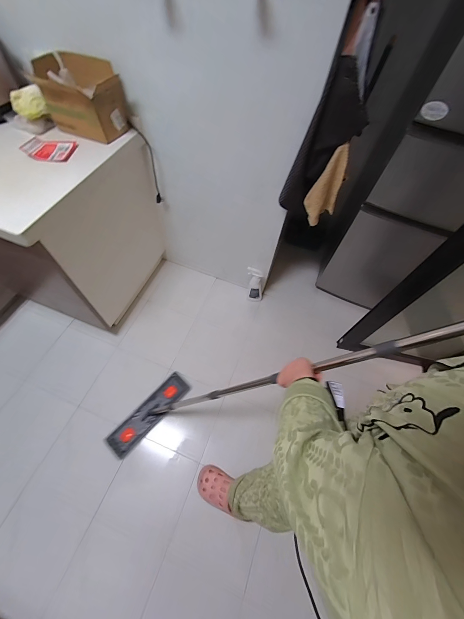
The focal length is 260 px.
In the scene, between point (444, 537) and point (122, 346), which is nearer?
point (444, 537)

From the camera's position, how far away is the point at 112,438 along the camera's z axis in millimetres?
1173

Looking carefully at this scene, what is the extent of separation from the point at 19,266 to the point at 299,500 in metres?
1.136

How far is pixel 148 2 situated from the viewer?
0.611 metres

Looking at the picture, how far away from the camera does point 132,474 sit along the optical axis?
119.3 centimetres

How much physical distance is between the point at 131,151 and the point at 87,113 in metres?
0.199

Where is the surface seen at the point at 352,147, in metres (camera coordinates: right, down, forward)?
(0.702, -0.956, 1.453)

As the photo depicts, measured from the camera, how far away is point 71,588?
0.988 m

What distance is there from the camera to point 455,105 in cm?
73.0

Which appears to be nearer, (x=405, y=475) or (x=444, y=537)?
(x=444, y=537)

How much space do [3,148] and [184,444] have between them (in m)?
1.423

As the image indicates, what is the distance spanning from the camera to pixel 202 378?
4.370 ft

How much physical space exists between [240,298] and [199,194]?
25.90 inches

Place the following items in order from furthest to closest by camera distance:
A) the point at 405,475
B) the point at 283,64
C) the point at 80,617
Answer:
the point at 80,617 > the point at 283,64 > the point at 405,475

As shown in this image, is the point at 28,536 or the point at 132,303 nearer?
the point at 28,536

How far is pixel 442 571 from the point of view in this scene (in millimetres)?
126

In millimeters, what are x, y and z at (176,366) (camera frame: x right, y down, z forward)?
(-280, 272, 1326)

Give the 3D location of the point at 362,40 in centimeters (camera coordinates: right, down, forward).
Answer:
(30.6, -63.5, 56.4)

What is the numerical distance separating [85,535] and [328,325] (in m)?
1.453

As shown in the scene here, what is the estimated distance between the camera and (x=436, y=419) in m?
0.229

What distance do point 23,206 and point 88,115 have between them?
1.701 feet

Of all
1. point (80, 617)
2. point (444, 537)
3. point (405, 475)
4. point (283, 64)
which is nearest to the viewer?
point (444, 537)

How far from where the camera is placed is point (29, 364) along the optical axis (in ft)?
4.286
